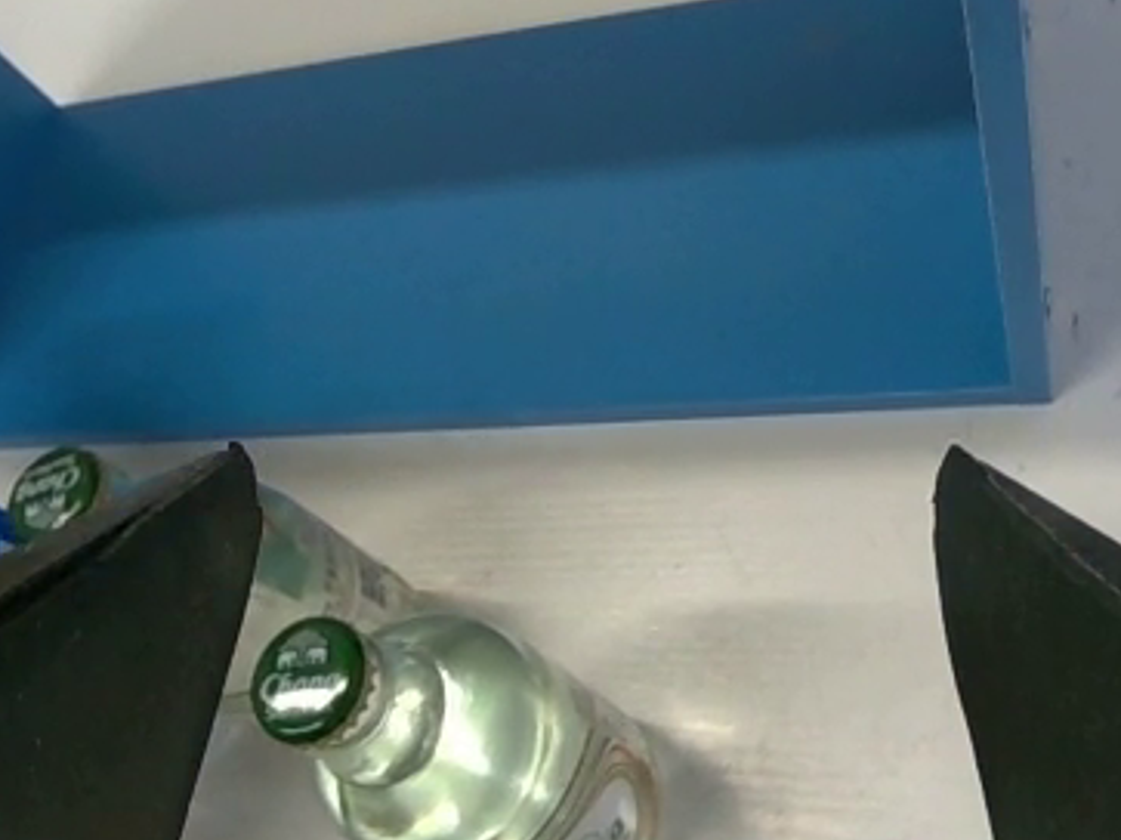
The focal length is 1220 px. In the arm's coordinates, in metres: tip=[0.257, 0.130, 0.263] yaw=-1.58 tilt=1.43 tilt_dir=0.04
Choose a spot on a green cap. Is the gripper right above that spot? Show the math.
Green cap: at (310, 680)
Spot straight below the gripper: (919, 827)
Gap right in the picture ~ -0.098 m
Gap up in the picture ~ 0.008 m
Picture right, in the arm's axes = (cos(yaw), sin(yaw)) = (cos(-1.58), sin(-1.58)) = (-0.009, -1.000)
Picture up, in the arm's axes = (-sin(yaw), cos(yaw)) = (1.000, -0.009)
Move = gap right * picture right + gap up * picture up = -0.098 * (-0.009, -1.000) + 0.008 * (1.000, -0.009) = (0.009, 0.098) m
New position = tip + move = (0.257, 0.130) + (0.009, 0.098) = (0.266, 0.228) m
Distance to move = sqrt(0.009**2 + 0.098**2) = 0.098 m
Lined up (within 0.02 m)? 0.098 >= 0.02, so no
